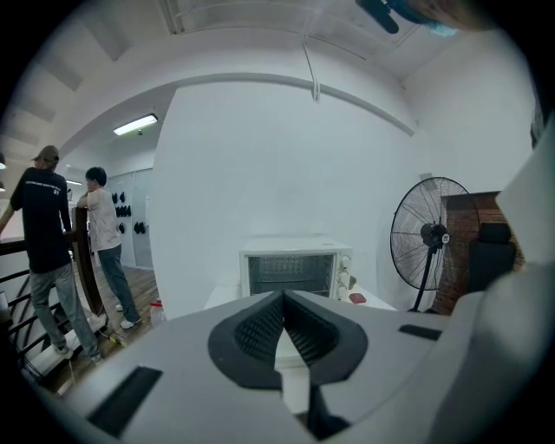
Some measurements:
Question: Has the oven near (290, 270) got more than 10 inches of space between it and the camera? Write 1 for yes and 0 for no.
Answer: 1

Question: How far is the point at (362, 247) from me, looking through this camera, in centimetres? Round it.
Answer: The point at (362, 247) sits about 79 centimetres away.

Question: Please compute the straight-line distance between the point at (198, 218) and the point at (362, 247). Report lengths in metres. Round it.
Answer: Estimated: 1.02 metres.

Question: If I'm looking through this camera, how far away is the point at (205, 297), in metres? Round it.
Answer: Depth: 0.64 metres.

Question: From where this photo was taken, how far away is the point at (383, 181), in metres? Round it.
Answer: Maybe 0.80 metres.

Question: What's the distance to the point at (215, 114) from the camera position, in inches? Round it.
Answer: I'd estimate 24 inches.

